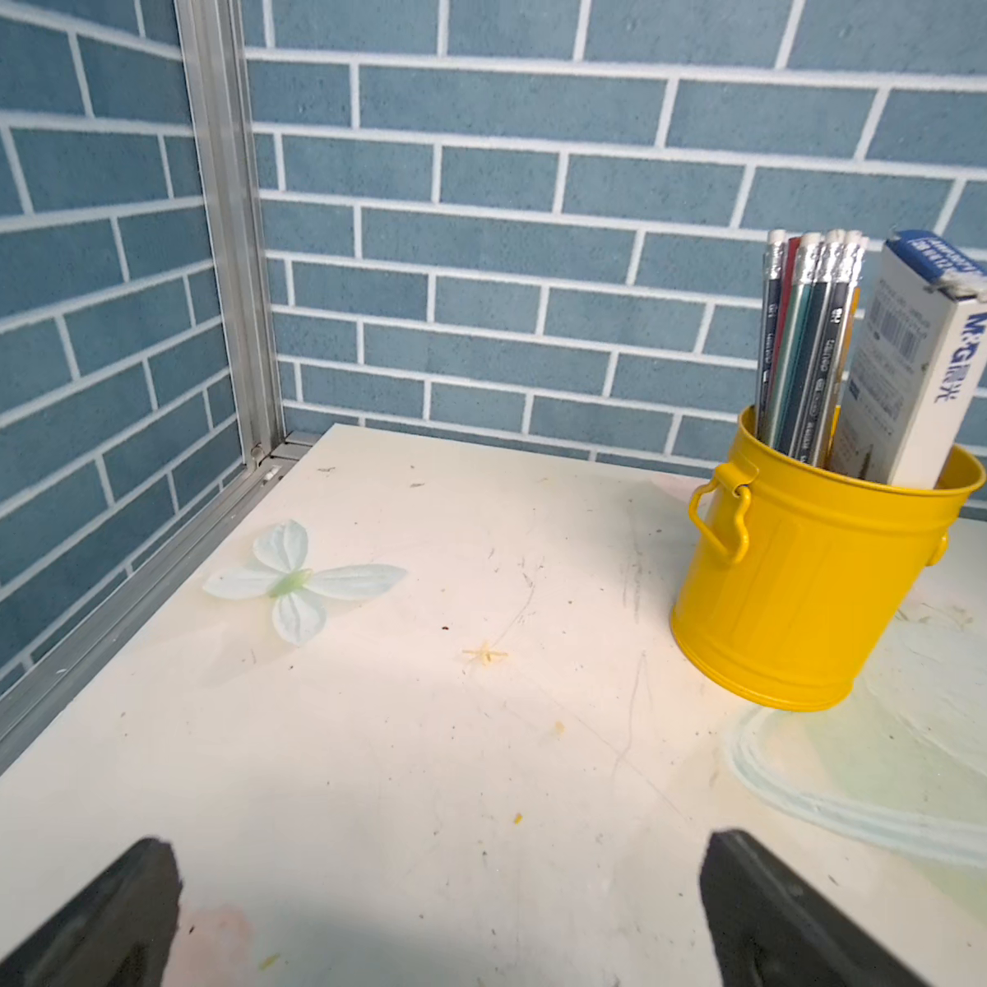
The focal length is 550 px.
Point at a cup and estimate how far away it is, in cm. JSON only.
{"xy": [798, 581], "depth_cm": 23.6}
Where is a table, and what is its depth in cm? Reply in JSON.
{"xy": [395, 812], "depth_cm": 22.0}
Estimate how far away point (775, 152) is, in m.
0.362
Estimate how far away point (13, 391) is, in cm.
31.6
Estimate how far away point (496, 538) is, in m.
0.372
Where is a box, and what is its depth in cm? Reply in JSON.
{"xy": [917, 359], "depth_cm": 20.4}
